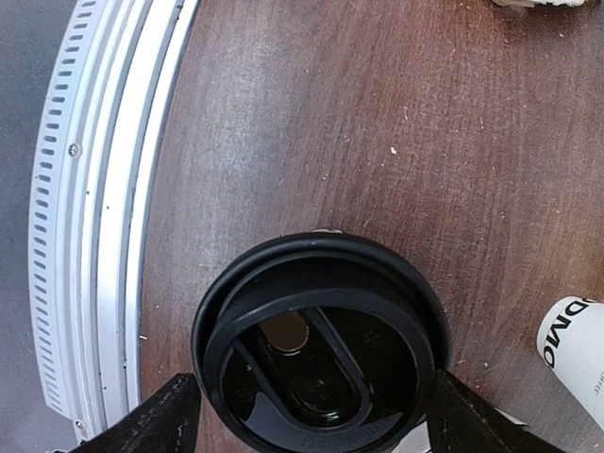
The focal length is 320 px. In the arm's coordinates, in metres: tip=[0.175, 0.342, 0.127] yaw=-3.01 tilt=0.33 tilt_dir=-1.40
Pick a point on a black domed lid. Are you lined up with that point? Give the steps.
Black domed lid: at (316, 344)
Going straight down, the gripper lands at: (312, 390)
Error right in the image: about 0.001 m
Error up in the image: about 0.018 m
Image right, in the arm's axes = (cos(yaw), sin(yaw)) = (cos(-3.01), sin(-3.01)) = (-0.991, -0.131)
Image up, in the arm's axes = (-sin(yaw), cos(yaw)) = (0.131, -0.991)
Move = error right * image right + error up * image up = 0.001 * (-0.991, -0.131) + 0.018 * (0.131, -0.991) = (0.001, -0.018) m
Target = tip + move = (0.175, 0.342) + (0.001, -0.018) = (0.176, 0.324) m
Distance to move = sqrt(0.001^2 + (-0.018)^2) = 0.018 m
Lined up (within 0.02 m)? 0.018 < 0.02, so yes
